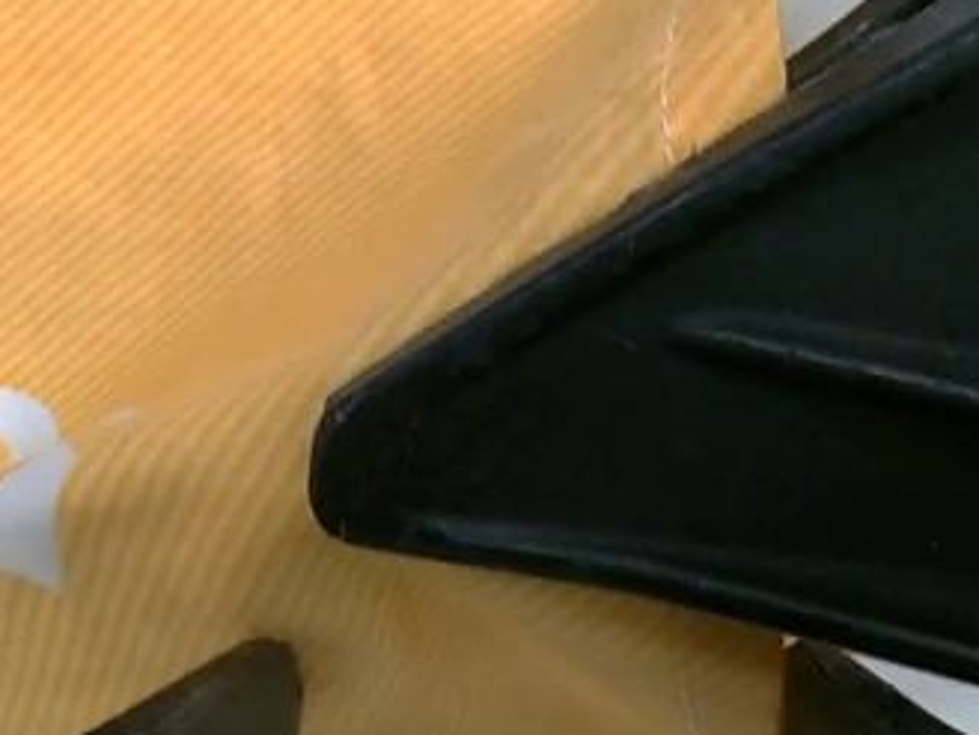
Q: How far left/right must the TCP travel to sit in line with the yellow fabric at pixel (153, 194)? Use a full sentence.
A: To be in line with the yellow fabric at pixel (153, 194), the fingertips should slide 6.2 centimetres left.
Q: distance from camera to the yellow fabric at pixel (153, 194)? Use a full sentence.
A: The distance between the lens and the yellow fabric at pixel (153, 194) is 18.7 centimetres.
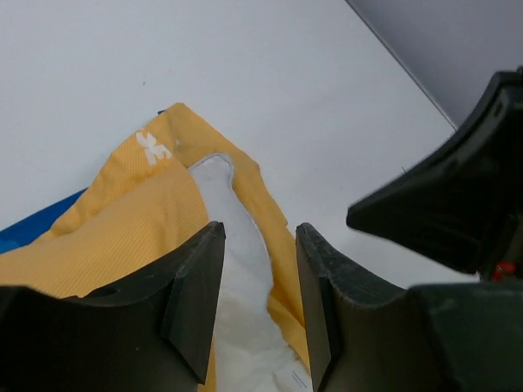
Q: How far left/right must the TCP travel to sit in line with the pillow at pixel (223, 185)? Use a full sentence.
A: To be in line with the pillow at pixel (223, 185), the fingertips should slide 3.5 centimetres left.
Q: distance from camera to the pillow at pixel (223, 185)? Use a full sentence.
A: The distance between the lens and the pillow at pixel (223, 185) is 27.9 centimetres.
